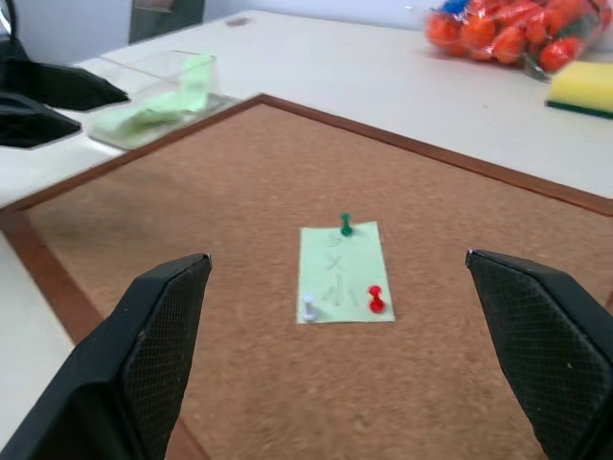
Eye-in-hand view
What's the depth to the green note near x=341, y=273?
About 8.6 in
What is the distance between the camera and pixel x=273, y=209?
About 10.7 in
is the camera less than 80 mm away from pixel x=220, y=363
No
